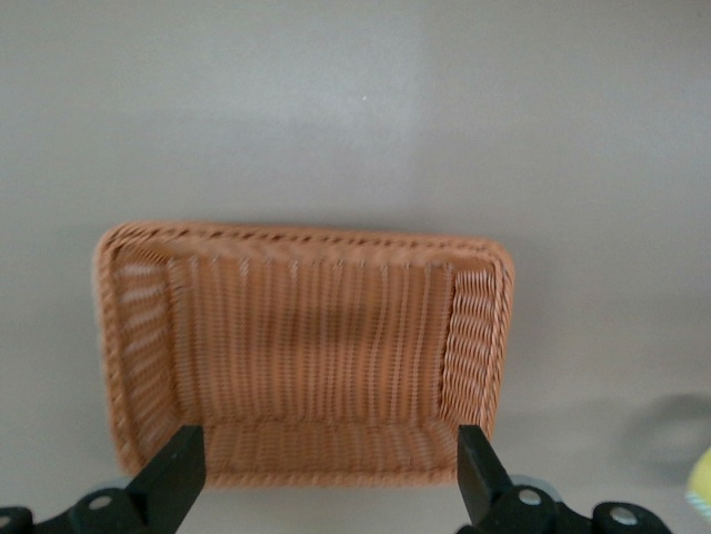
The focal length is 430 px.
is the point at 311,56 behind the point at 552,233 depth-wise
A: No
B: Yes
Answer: A
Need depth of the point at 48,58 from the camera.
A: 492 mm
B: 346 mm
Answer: B
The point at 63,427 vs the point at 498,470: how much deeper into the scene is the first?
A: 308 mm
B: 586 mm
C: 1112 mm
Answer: A
